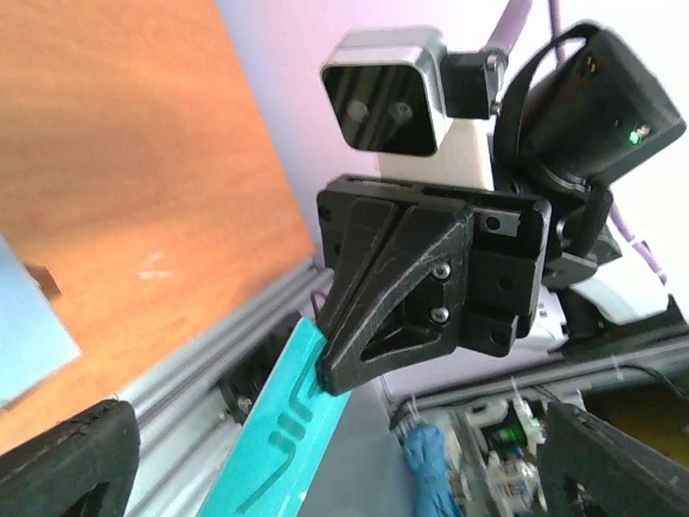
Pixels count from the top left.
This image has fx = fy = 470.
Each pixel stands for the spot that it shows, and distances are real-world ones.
The estimated distance from pixel (253, 196) to pixel (286, 78) is 10 in.
The distance of pixel (502, 116) from pixel (190, 467) is about 14 in.
As the crow flies, pixel (140, 63) to pixel (543, 306) is 19 in.
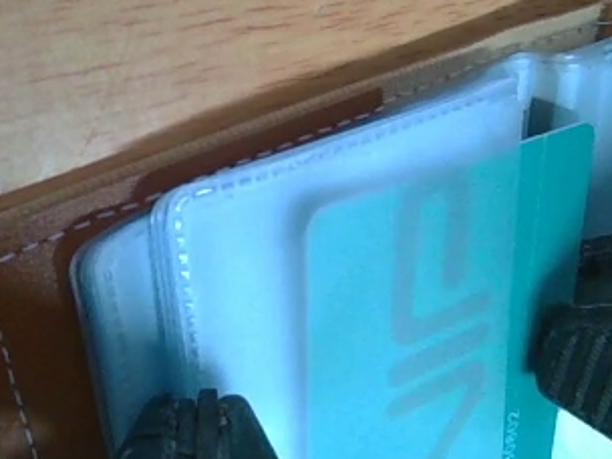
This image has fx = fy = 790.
The estimated distance from pixel (449, 3) to pixel (600, 373) is 2 in.
As the crow flies, pixel (75, 33) to pixel (524, 258) is 3 in.
